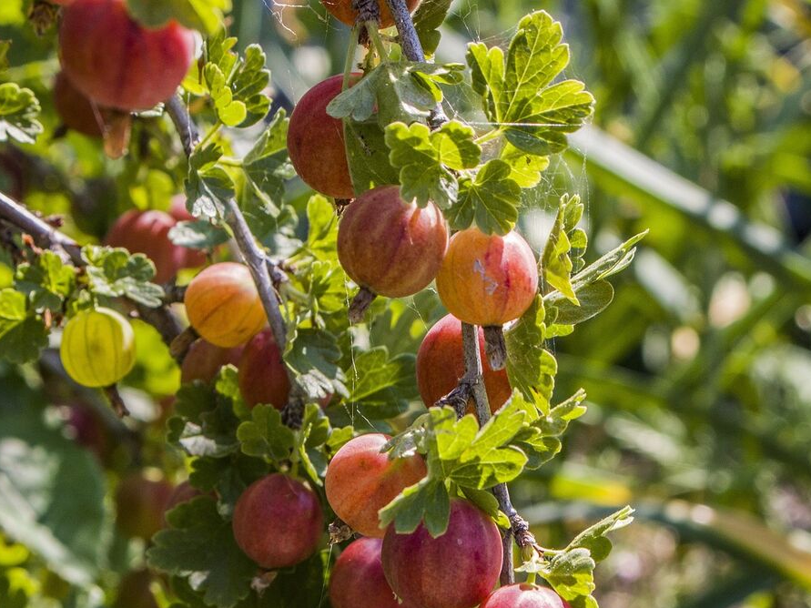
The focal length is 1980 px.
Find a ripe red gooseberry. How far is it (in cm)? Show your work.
Position in the image: (320, 140)
Endpoints: (316, 85), (325, 194)
Size in pixels = √((325 − 316)² + (194 − 85)²) = 109 px
Physical size ≈ 1.9 cm
Distance = focal length × physical size ÷ size in pixels = 1980 × 1.9 ÷ 109 = 34.5 cm
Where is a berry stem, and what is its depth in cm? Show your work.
Position in the image: (249, 255)
Endpoints: (177, 95), (301, 412)
Size in pixels = √((301 − 177)² + (412 − 95)²) = 340 px
Physical size ≈ 6.1 cm
Distance = focal length × physical size ÷ size in pixels = 1980 × 6.1 ÷ 340 = 35.5 cm
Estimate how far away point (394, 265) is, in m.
0.33
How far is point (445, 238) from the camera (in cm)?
33.0
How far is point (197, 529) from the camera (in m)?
0.37
